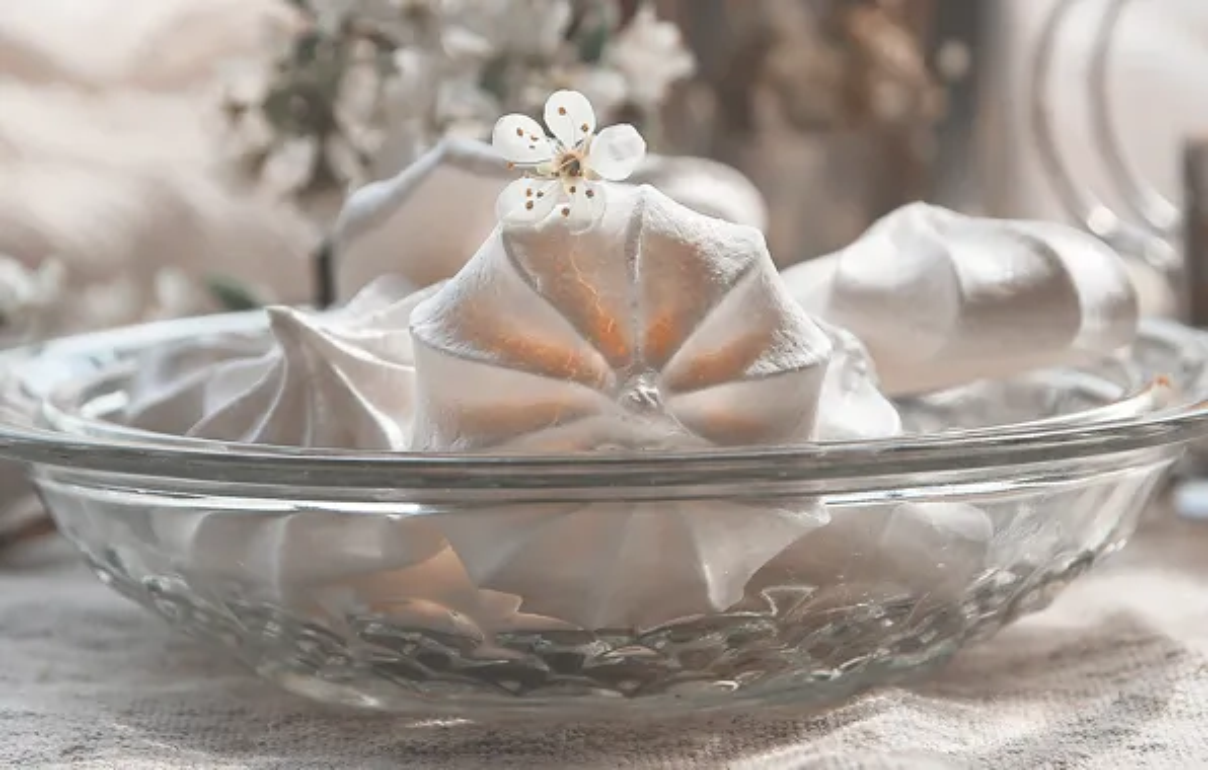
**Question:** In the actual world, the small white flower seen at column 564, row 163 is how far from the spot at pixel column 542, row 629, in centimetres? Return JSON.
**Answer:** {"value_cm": 7.4}

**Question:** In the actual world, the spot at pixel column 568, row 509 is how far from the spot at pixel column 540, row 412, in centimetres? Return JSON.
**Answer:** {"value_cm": 1.6}

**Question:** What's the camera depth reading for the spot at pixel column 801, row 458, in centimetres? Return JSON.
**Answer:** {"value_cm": 40.7}

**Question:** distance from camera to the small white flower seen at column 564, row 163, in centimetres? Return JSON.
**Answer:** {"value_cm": 42.3}

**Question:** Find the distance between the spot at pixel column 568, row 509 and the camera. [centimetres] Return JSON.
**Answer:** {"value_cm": 41.2}

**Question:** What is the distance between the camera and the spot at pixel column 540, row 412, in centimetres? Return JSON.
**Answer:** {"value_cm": 41.7}

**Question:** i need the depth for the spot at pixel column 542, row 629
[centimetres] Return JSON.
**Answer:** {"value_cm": 42.6}

